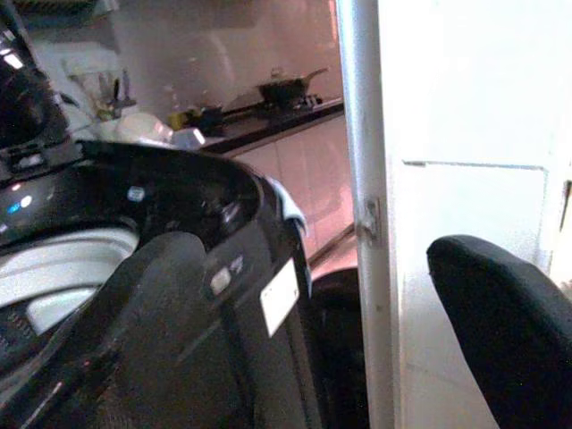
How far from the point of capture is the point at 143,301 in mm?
70

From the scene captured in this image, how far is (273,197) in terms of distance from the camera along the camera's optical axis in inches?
14.63

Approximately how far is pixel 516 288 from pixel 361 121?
0.308 meters

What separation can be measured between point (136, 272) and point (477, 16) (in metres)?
0.310

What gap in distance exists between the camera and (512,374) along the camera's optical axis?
0.227 feet

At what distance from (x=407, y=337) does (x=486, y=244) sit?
0.408 metres

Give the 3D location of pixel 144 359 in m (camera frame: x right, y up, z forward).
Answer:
(-0.028, -0.027, 0.069)

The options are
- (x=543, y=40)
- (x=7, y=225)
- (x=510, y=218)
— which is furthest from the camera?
(x=7, y=225)

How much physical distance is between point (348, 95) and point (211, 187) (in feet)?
0.563

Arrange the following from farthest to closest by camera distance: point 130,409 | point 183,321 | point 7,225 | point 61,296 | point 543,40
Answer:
point 61,296, point 7,225, point 543,40, point 183,321, point 130,409

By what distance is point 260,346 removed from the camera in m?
0.351

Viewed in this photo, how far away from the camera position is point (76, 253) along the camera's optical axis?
1.912 ft

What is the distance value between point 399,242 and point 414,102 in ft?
0.493

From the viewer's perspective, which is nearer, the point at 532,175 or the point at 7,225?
the point at 532,175

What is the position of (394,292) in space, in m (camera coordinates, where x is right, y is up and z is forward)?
(0.122, -0.090, 0.430)

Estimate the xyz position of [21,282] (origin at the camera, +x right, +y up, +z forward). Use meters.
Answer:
(-0.450, -0.110, 0.601)

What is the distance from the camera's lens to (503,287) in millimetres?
72

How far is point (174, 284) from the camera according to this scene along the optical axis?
0.085 meters

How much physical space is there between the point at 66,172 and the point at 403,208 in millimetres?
494

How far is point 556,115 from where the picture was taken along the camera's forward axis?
0.273 metres

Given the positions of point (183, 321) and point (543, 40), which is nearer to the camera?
point (183, 321)

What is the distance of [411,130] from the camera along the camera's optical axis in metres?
0.338

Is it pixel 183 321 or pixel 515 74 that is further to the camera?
pixel 515 74
